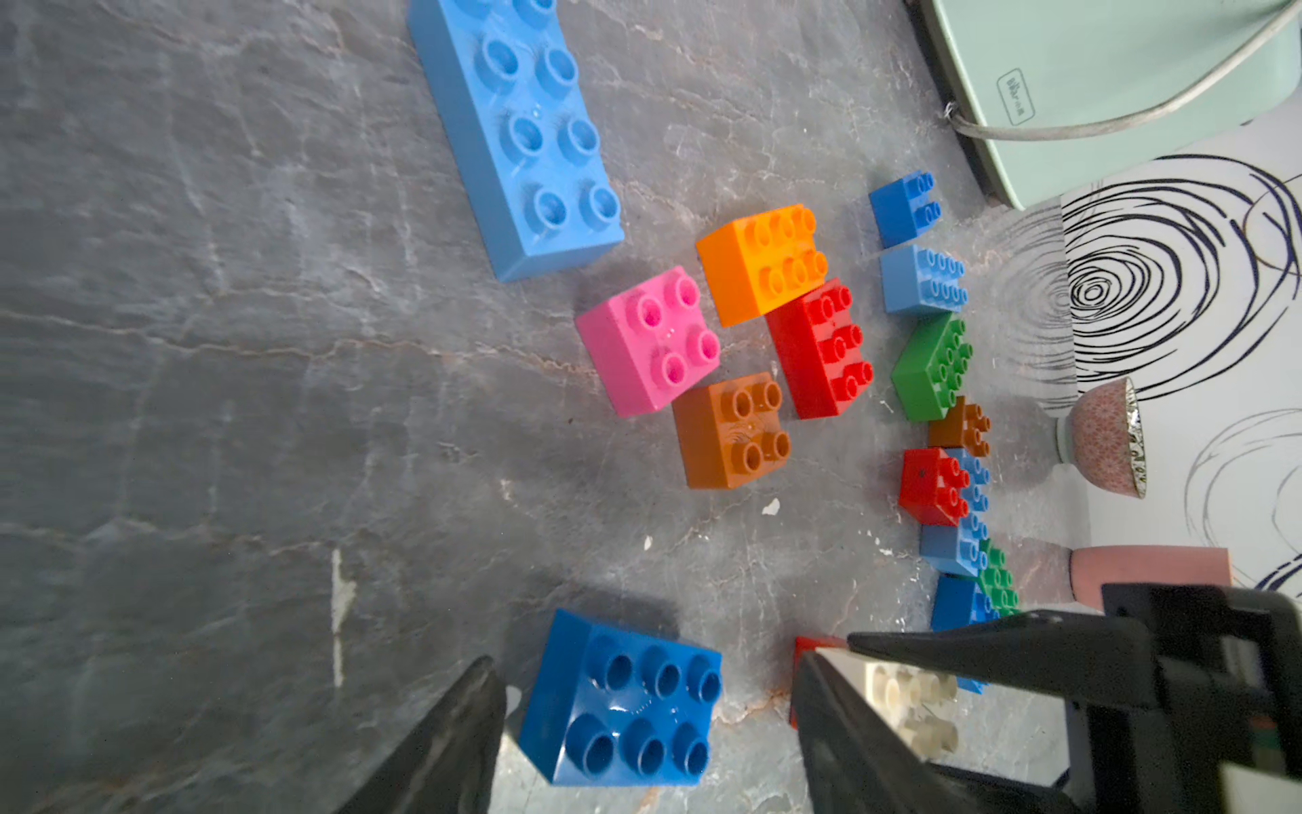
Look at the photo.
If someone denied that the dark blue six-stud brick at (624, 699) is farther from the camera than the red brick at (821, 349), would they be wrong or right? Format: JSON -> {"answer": "right"}
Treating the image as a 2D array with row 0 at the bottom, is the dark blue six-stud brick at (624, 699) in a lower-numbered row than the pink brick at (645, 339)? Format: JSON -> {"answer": "yes"}
